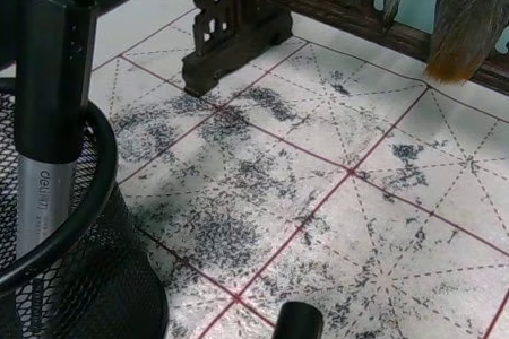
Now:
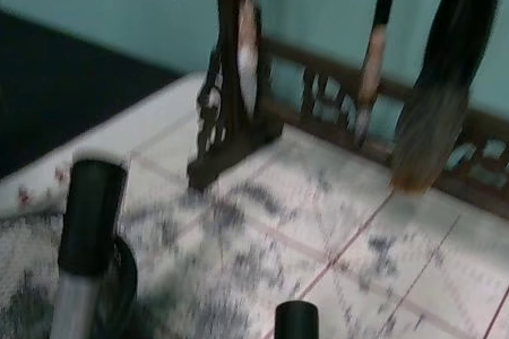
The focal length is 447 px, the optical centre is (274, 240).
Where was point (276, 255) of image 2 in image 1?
[287, 165]
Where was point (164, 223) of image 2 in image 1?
[157, 130]
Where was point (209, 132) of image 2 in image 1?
[207, 21]
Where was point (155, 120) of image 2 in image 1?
[145, 18]
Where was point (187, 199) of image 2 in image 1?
[182, 104]
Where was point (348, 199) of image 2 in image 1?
[369, 104]
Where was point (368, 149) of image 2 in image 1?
[397, 37]
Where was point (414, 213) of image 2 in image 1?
[446, 116]
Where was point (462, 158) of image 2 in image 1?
out of view
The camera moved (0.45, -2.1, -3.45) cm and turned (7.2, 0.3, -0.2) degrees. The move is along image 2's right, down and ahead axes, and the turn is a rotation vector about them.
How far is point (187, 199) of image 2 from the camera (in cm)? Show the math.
Match in image 1: (182, 104)
Lens distortion: small
Corrected for the turn = (182, 104) rotated by (-7.2, -0.3, 0.2) degrees = (183, 163)
Shift in y = 163 - 199 = -36 px
Pixels from centre = 163 - 240 = -77 px
Depth = (focal length * move down - pixels from centre * move ahead) / shift = (447 * (-2.1) - (-77) * (-3.45)) / (-36) = (-938.7 - 265.65) / (-36) = -1204.35 / (-36) = 33.5 cm
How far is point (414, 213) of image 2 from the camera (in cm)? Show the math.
Match in image 1: (446, 116)
Lens distortion: small
Corrected for the turn = (446, 116) rotated by (-7.2, -0.3, 0.2) degrees = (439, 176)
Shift in y = 176 - 213 = -37 px
Pixels from centre = 176 - 240 = -64 px
Depth = (focal length * move down - pixels from centre * move ahead) / shift = (447 * (-2.1) - (-64) * (-3.45)) / (-37) = (-938.7 - 220.8) / (-37) = -1159.5 / (-37) = 31.3 cm
